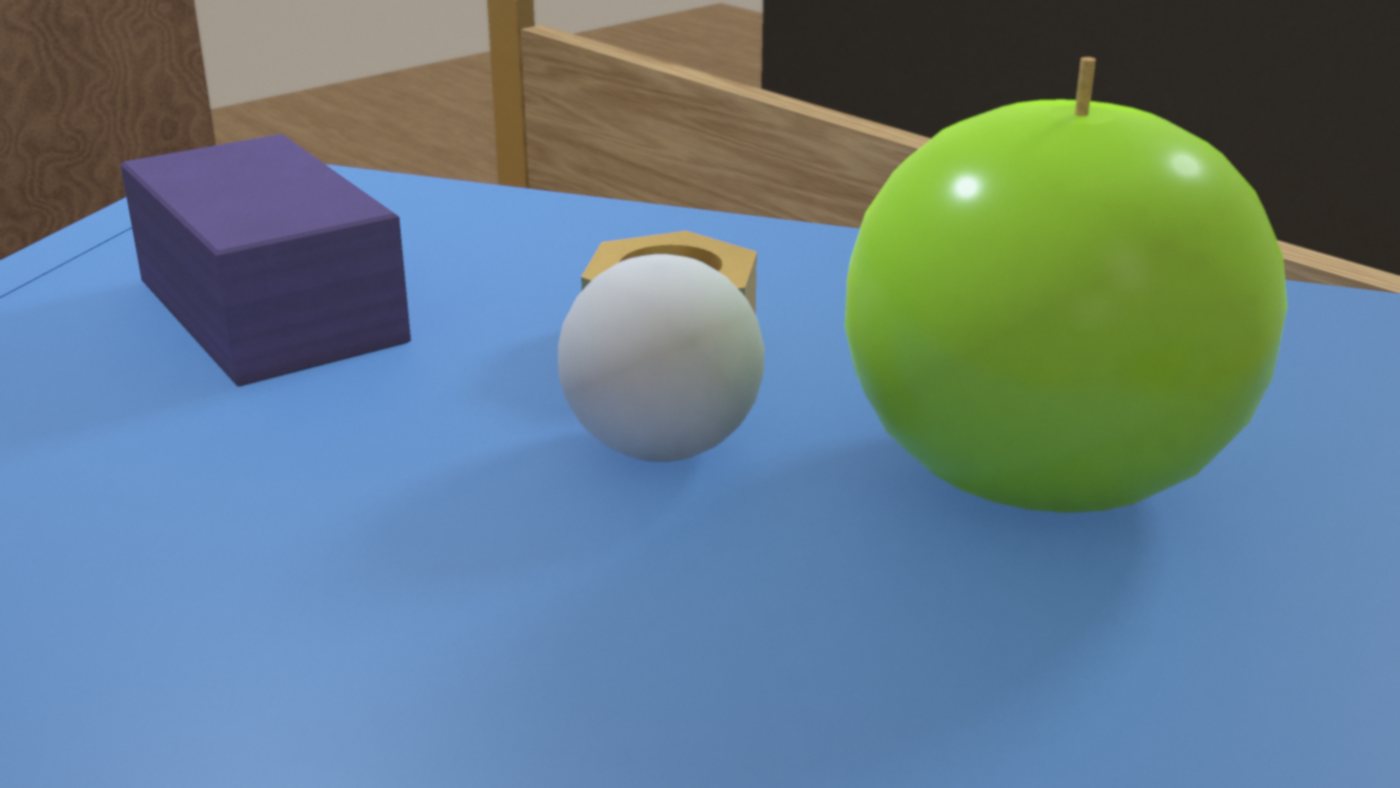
To pick up the ball at (661, 358), how wide is it across? I need it in centimeters. Answer in JSON.
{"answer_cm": 4.1}
Which one is closer to the lens, the ball at (661, 358) or the box at (268, 256), in this image? Answer in JSON.
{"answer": "ball"}
